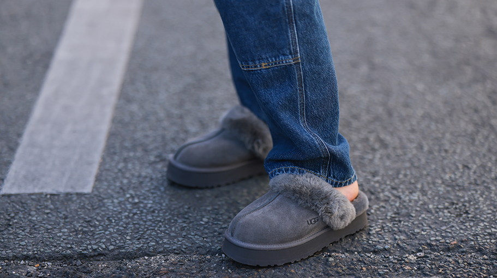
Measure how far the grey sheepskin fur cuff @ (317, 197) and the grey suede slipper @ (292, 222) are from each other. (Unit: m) 0.056
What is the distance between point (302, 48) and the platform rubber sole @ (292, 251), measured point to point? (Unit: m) 0.315
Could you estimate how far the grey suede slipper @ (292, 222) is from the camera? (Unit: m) 0.935
